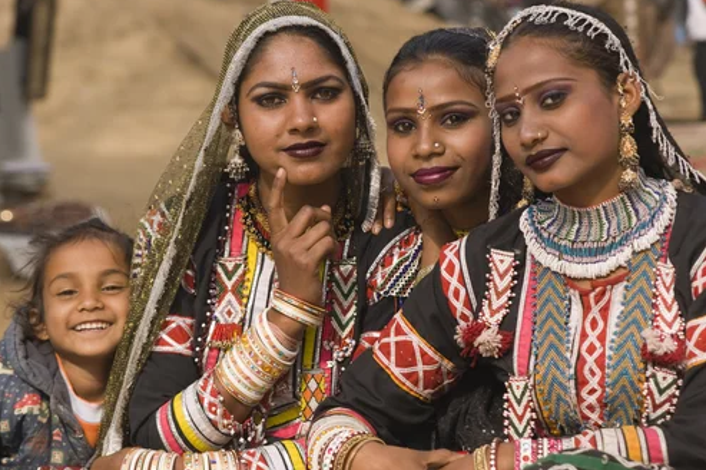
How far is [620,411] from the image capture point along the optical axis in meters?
2.71

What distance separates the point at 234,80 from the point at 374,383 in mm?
942

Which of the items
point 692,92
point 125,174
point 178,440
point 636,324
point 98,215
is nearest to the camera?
point 636,324

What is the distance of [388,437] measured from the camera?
2.96 m

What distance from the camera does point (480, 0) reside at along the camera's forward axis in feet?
67.9

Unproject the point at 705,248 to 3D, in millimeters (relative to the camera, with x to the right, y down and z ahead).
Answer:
(730, 28, 2637)

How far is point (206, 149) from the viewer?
3.41 meters

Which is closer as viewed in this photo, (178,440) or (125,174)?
(178,440)

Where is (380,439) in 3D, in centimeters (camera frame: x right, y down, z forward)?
(6, 46, 289)

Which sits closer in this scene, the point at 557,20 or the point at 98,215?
the point at 557,20

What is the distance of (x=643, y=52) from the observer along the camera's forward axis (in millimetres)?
14089

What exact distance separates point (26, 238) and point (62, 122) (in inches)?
340

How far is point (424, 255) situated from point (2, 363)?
4.22 ft

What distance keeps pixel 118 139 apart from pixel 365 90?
492 inches

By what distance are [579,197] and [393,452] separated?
2.26 ft

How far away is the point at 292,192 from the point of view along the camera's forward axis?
340 cm

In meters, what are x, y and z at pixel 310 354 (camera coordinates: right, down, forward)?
(-0.11, 0.31, 3.35)

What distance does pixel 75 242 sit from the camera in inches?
148

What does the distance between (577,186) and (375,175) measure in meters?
0.78

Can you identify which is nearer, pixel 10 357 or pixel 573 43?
pixel 573 43

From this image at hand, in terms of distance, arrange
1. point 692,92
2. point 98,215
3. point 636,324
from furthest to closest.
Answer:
1. point 692,92
2. point 98,215
3. point 636,324

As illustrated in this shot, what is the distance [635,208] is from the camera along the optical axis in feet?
9.03

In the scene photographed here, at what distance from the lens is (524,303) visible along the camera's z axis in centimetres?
286
